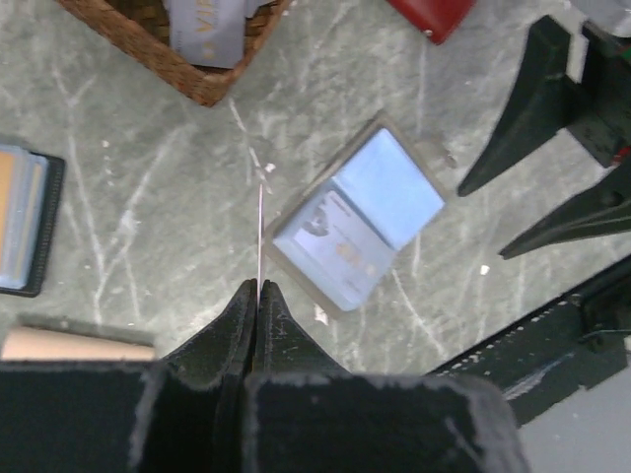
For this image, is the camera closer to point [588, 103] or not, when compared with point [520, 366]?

Yes.

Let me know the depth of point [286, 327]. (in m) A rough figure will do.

0.10

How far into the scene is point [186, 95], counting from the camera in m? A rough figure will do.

0.32

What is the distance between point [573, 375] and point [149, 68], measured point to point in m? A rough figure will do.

0.54

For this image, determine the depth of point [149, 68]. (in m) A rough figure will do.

0.30

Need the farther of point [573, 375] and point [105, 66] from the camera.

point [573, 375]

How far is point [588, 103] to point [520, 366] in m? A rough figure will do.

0.32

